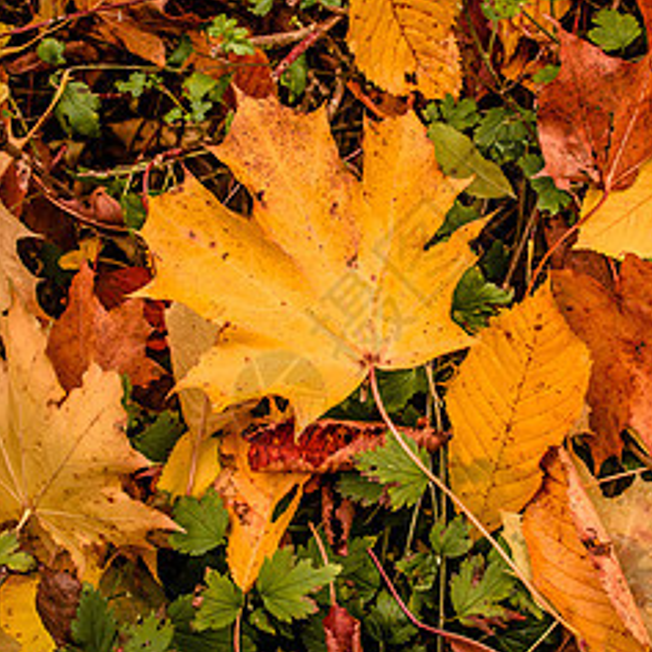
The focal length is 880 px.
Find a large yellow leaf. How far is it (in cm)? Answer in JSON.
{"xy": [312, 259], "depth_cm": 30.5}
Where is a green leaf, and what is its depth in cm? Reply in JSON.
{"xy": [292, 584], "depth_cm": 32.5}
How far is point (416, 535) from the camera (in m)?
0.38
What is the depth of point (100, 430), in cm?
31.5
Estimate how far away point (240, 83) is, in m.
0.39
